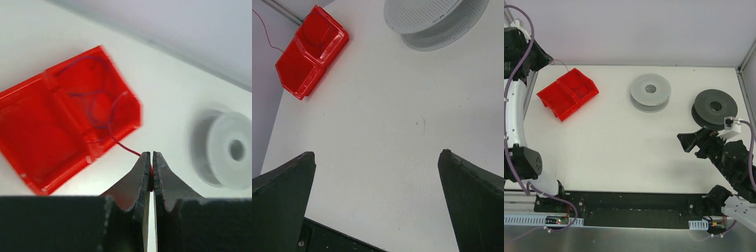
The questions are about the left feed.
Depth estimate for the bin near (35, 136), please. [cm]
Estimated at 42.0 cm.
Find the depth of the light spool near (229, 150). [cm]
I'd say 58.0 cm.
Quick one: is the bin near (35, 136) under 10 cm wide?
no
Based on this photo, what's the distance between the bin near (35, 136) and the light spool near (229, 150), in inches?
Looks like 17.6 in.
